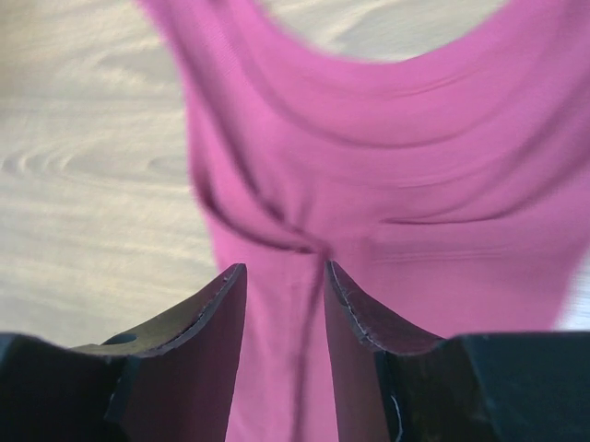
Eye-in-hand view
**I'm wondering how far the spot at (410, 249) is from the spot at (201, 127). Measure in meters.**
around 0.154 m

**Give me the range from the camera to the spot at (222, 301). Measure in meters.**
around 0.102 m

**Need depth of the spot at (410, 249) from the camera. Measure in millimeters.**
around 197 mm

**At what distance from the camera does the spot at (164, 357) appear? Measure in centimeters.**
around 5.9 cm

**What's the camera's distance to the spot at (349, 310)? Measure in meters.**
around 0.093 m

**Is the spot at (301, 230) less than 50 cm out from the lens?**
yep

